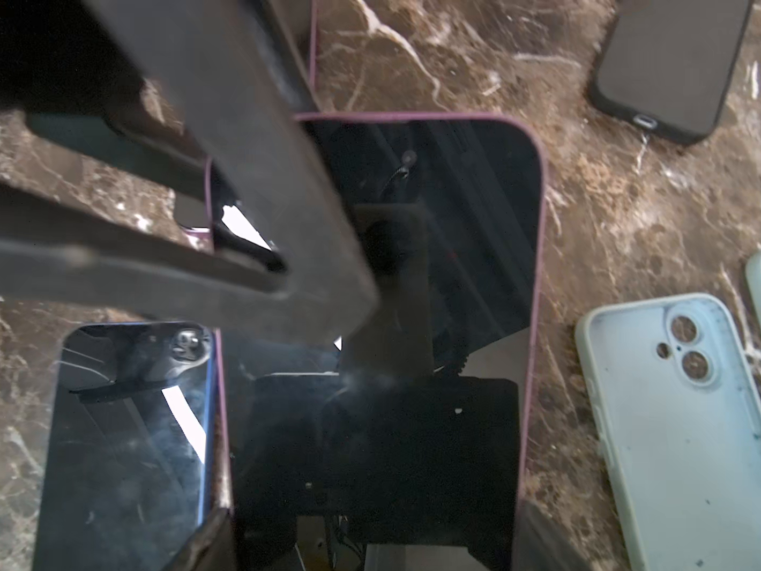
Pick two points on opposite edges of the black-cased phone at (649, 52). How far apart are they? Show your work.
Physical size ≈ 8.0 cm
Edges: (604, 39), (731, 76)
Size in pixels = √((731 − 604)² + (76 − 39)²) = 132 px
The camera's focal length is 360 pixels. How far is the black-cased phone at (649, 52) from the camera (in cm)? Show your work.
Depth = focal length × physical size / size in pixels = 360 × 8.0 / 132 = 21.8 cm
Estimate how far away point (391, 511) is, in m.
0.085
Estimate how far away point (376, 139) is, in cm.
7.3
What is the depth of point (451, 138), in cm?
7.2
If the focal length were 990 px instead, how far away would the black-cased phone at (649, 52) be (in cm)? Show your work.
Depth = focal length × physical size / size in pixels = 990 × 8.0 / 132 = 60.0 cm
